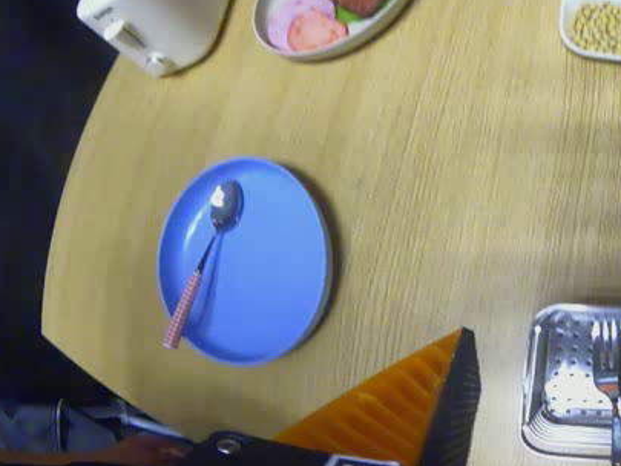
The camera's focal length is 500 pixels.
The point located at (586, 377) from the spot at pixel (172, 357), distance?

40.1 cm

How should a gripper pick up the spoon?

By its patterned handle, lifting gently.

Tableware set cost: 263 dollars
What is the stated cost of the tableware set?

The tableware set costs 263 dollars.

So how far away from us is the fork located at (612, 439) in this picture?

25.6 cm

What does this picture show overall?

It shows a wooden table seen from above, set with dishes, cutlery and food, with an orange and black gripper reaching in at the bottom.

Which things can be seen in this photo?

A blue plate, a spoon, a fork, a metal tray, a dish of food slices, a container of small beige pieces, a white appliance and a gripper.

